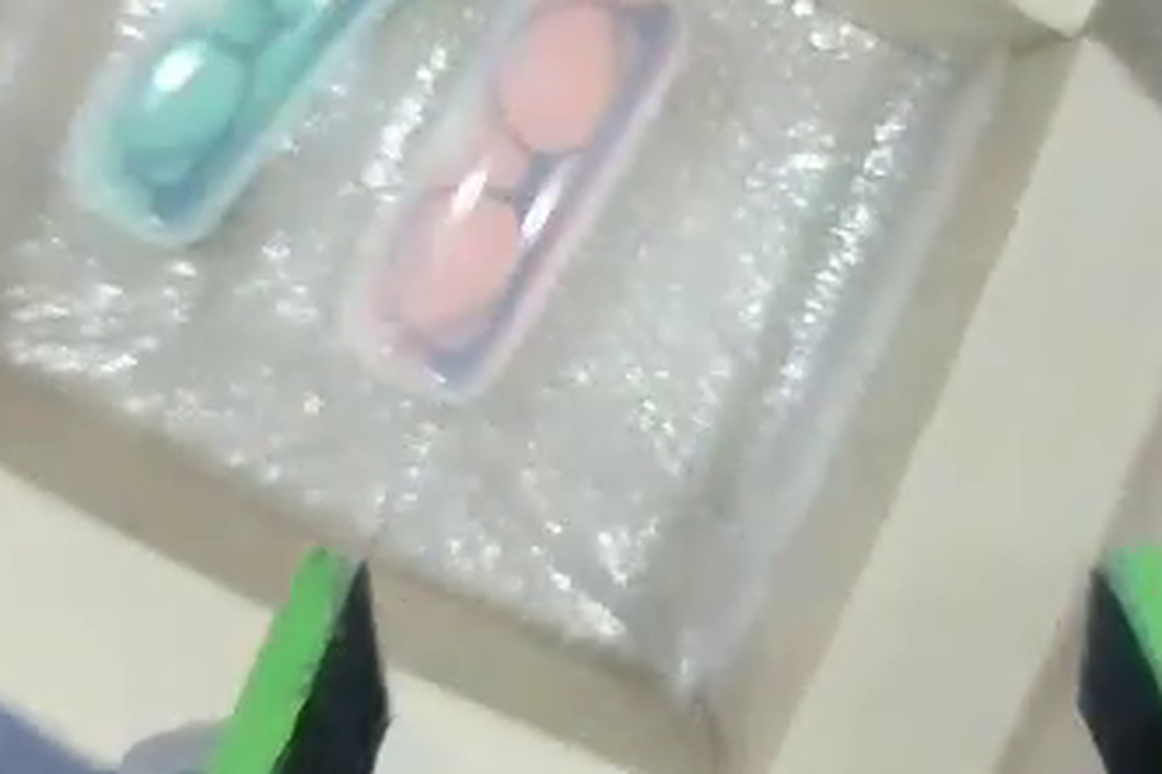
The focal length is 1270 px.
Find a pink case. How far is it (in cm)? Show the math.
Location: (516, 173)
Endpoints: (440, 123), (593, 214)
Size in pixels = √((593 − 440)² + (214 − 123)²) = 178 px
True size ≈ 6.4 cm
Depth = focal length × true size ÷ size in pixels = 1270 × 6.4 ÷ 178 = 45.7 cm
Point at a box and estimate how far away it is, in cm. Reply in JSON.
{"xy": [33, 544], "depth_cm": 35.8}
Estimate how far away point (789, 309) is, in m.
0.45
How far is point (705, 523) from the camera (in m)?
0.45
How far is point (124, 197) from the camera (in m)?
0.43
